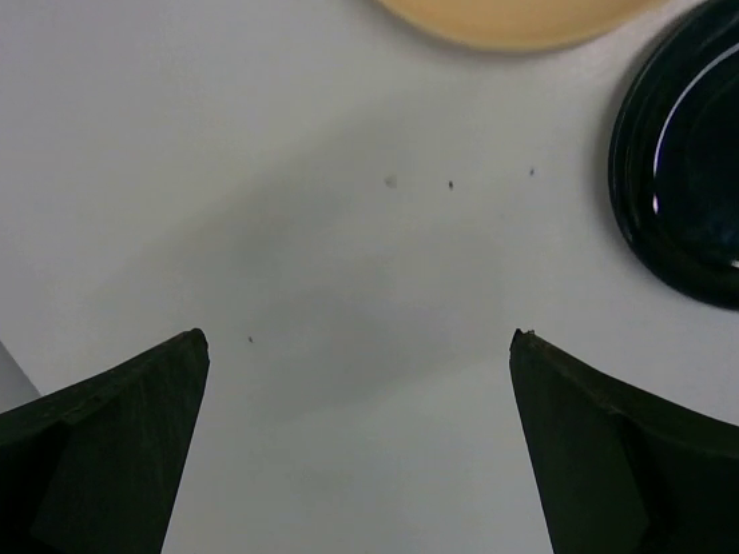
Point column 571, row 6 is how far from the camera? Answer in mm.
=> approximately 227 mm
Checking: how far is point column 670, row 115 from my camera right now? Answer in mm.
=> approximately 230 mm
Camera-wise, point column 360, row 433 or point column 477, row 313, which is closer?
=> point column 477, row 313
